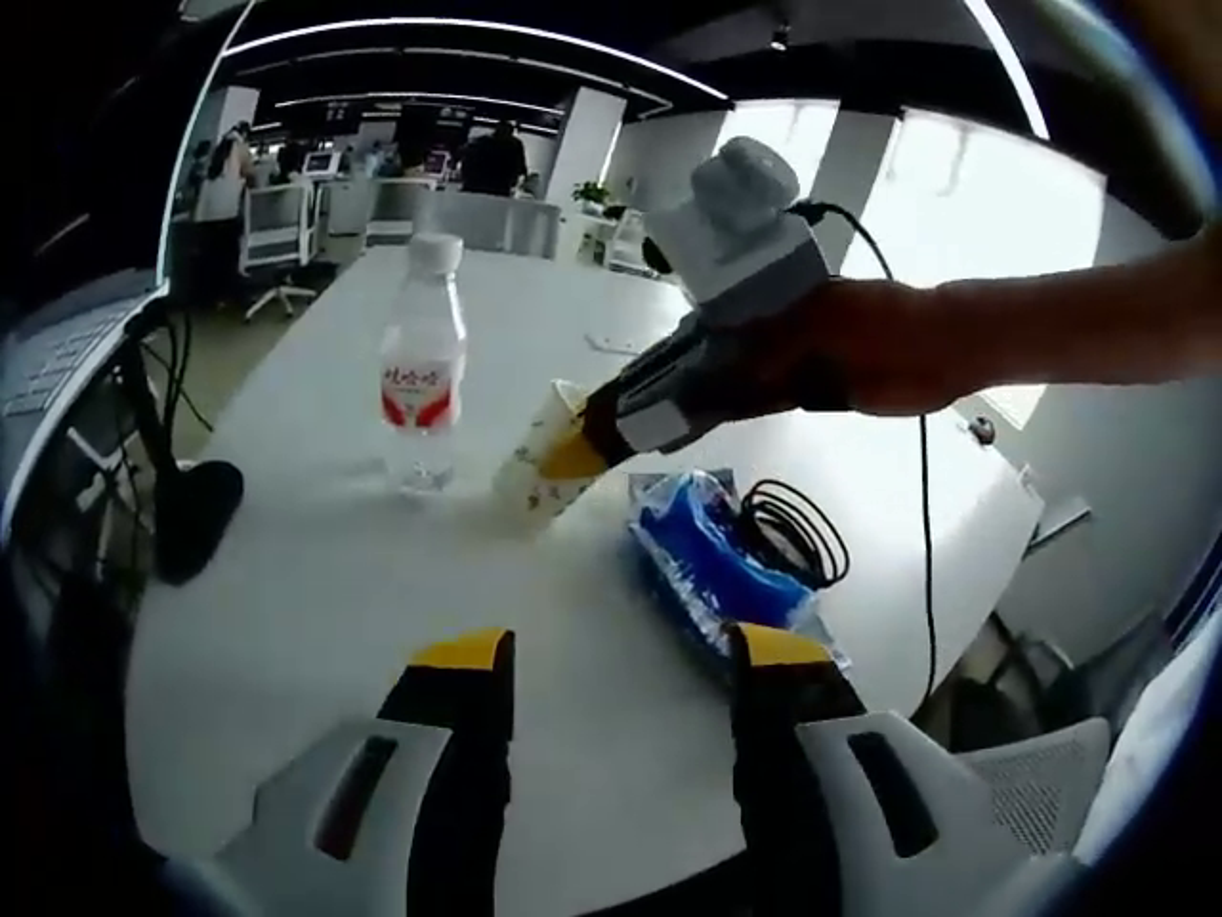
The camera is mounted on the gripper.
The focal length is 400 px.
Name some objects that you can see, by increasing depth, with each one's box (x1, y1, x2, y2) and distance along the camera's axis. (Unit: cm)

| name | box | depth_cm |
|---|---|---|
| clear plastic water bottle | [380, 233, 468, 493] | 19.8 |
| blue plastic package | [630, 472, 850, 674] | 25.3 |
| coiled black cable | [737, 480, 852, 590] | 34.2 |
| white office chair | [508, 199, 561, 260] | 102.0 |
| white office chair | [367, 178, 437, 246] | 187.4 |
| white office chair | [603, 208, 657, 277] | 312.7 |
| green potted plant | [571, 181, 611, 216] | 316.5 |

